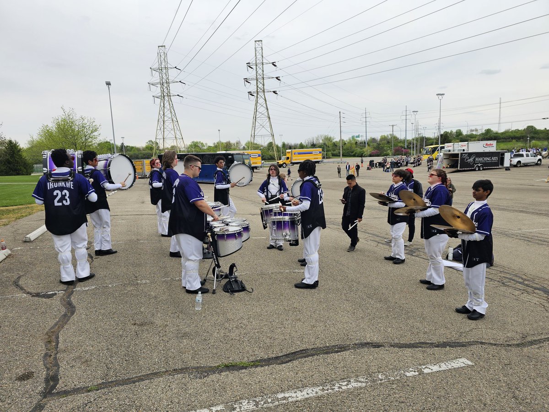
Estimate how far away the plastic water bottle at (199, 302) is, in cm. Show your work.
Edge pixels: (199, 292), (198, 310)
True size ≈ 26.7 cm
Size in the image = √((199 − 198)² + (310 − 292)²) = 18 px
Focal length ≈ 340 px
Distance from the camera = focal length × true size / size in the image = 340 × 26.7 / 18 = 504.3 cm
